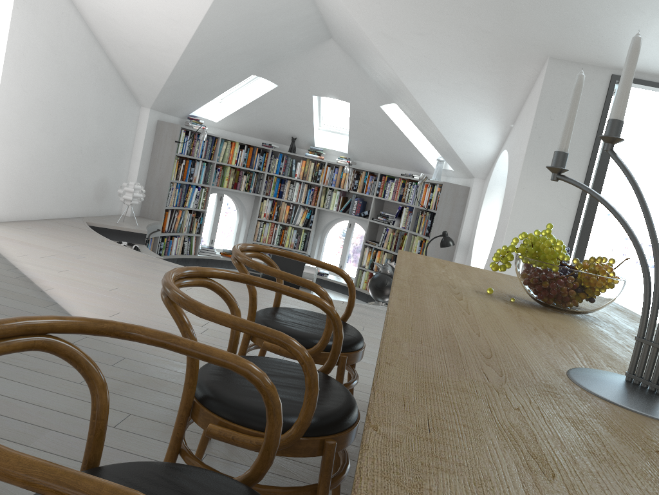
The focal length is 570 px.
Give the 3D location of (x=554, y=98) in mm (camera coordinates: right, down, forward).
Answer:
(1880, -1097, 4769)

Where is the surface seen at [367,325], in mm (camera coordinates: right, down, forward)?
(301, 756, 4557)

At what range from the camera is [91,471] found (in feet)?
3.22

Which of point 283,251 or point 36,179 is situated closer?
point 283,251

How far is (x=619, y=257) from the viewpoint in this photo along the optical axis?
752 inches

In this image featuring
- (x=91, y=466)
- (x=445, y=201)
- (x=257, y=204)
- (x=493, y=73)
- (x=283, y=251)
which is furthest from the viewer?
(x=257, y=204)

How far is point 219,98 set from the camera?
874 cm

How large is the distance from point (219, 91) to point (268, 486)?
23.5ft

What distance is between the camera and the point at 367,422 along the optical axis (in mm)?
669

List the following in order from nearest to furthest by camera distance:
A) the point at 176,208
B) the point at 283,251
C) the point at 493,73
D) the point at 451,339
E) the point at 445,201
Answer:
the point at 451,339
the point at 283,251
the point at 493,73
the point at 445,201
the point at 176,208

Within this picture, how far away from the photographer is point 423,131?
750 cm

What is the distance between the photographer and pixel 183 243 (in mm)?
8655

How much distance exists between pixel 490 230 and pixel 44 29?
5.20 meters

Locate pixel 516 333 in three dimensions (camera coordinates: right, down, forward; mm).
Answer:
(453, 249, 1381)

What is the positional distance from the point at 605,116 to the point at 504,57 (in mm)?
968

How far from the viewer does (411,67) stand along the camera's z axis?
5.36 metres

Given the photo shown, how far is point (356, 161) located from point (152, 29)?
4451mm

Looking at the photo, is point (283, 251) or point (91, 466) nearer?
point (91, 466)

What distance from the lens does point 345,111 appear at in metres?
22.4

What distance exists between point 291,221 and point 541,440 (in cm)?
884

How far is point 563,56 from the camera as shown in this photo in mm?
4710

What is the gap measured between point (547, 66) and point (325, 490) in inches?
170

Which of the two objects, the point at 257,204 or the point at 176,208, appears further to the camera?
the point at 257,204
